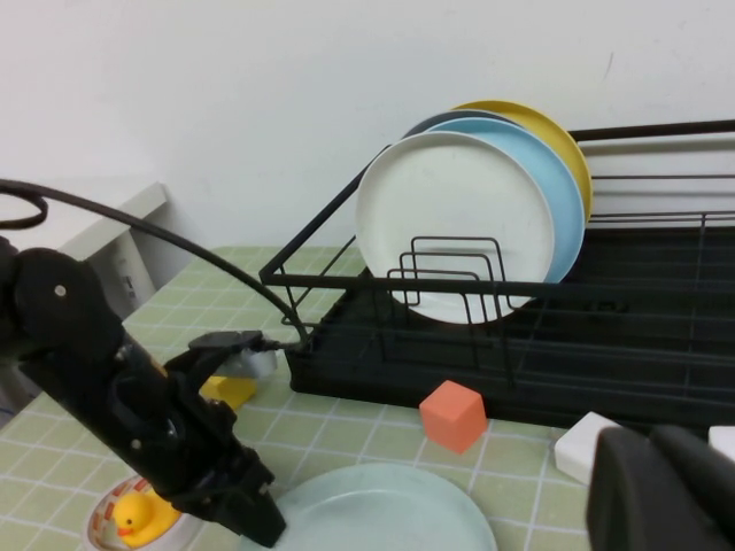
**Question:** the depth at the rack at pixel (643, 346)?
**Answer:** 578 mm.

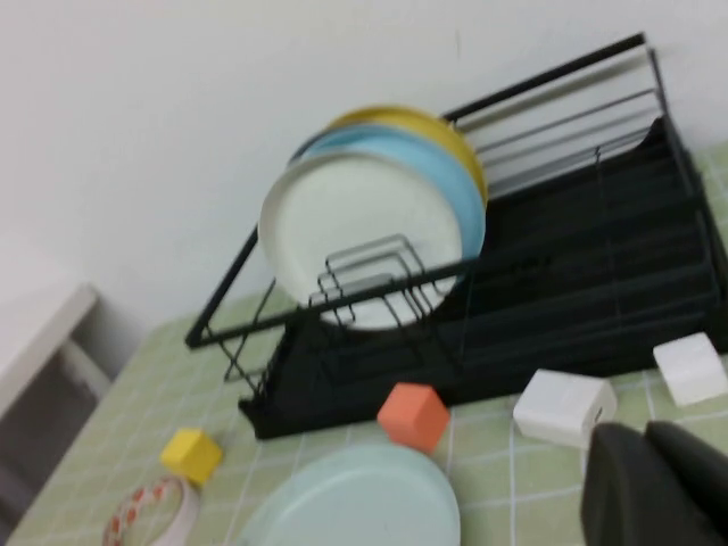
**Question:** the depth at the white block at pixel (563, 406)?
**Answer:** 467 mm.

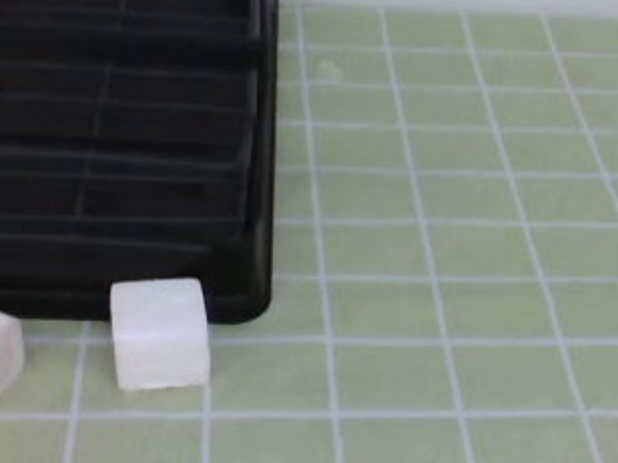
**Question:** the depth at the rack at pixel (35, 147)?
**Answer:** 555 mm.

